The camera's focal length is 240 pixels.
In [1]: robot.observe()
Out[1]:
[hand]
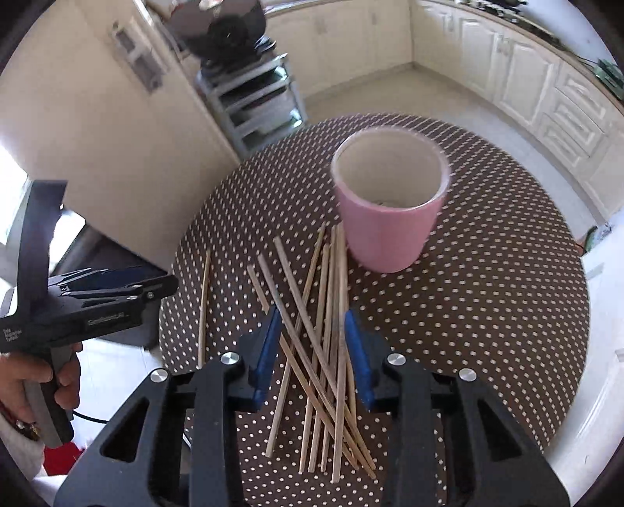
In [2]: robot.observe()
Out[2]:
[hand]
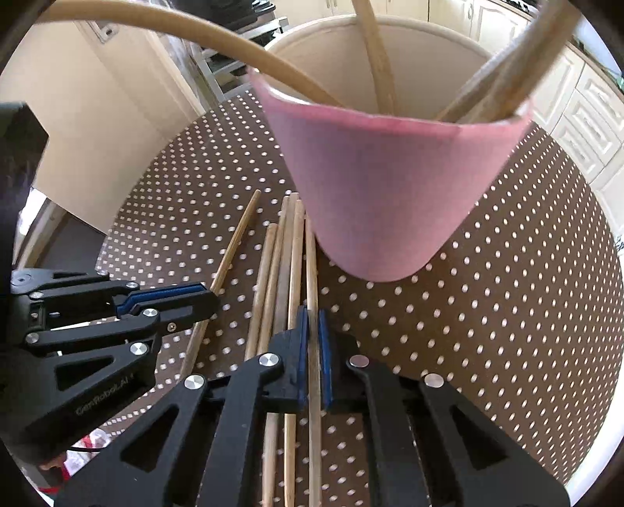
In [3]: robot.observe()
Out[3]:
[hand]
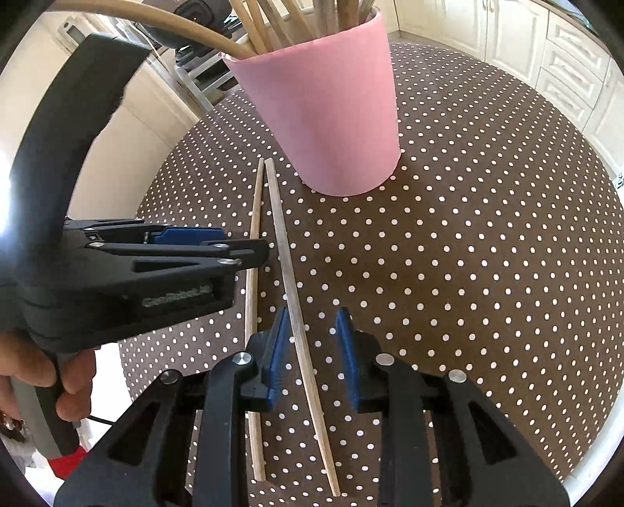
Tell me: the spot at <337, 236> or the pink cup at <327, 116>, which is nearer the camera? pink cup at <327, 116>
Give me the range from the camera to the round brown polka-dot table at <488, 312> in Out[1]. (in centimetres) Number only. 17.6
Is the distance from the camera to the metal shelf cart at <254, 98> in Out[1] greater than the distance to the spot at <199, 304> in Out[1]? Yes.
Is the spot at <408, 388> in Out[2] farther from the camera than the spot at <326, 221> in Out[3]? No.
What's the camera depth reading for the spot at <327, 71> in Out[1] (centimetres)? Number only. 126.3
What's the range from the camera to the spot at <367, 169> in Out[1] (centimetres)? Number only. 17.7
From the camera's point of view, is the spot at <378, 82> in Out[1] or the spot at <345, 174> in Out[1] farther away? spot at <378, 82> in Out[1]
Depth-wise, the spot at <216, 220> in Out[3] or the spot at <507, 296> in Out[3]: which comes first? spot at <507, 296> in Out[3]
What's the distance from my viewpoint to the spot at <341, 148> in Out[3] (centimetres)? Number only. 12.6
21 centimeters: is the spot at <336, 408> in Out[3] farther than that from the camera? No.
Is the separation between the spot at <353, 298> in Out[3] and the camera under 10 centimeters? No.
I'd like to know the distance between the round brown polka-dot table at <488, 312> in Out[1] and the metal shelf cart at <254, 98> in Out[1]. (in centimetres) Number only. 84.6
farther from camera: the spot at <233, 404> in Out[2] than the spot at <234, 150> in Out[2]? No.
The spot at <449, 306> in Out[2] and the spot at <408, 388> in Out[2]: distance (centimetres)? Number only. 5.7
